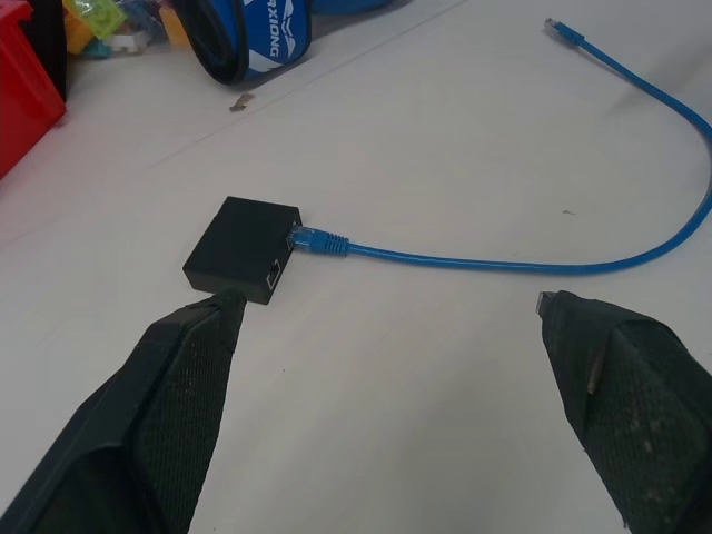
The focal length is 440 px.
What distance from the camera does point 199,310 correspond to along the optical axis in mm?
86

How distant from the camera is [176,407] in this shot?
67 mm

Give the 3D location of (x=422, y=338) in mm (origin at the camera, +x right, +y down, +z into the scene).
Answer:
(30, 33, 205)

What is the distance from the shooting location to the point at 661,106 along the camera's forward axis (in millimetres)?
309

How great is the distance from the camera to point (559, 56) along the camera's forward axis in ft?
1.19

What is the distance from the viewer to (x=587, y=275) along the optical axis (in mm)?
222

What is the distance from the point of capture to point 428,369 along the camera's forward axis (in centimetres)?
19.2

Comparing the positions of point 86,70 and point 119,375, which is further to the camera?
point 86,70

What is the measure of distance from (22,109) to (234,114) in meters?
0.15

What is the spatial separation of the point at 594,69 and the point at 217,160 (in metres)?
0.30

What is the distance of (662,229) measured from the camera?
0.24 meters

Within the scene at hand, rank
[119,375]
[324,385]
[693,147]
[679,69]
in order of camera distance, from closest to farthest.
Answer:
1. [119,375]
2. [324,385]
3. [693,147]
4. [679,69]

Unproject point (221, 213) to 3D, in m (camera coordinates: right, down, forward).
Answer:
(-0.077, -0.032, 0.248)

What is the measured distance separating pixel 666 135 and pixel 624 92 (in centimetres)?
5.5

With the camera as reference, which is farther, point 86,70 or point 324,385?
point 86,70

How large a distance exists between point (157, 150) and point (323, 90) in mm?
138

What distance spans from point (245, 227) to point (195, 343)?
0.17 metres

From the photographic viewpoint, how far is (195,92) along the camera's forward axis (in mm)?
366

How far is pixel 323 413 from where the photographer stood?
18.4 cm

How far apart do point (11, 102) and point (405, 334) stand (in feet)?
1.04

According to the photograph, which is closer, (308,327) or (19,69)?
(308,327)

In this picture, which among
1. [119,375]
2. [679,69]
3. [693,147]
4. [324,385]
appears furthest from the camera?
[679,69]

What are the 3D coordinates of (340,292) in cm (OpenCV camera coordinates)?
(-0.8, 1.2, 22.8)
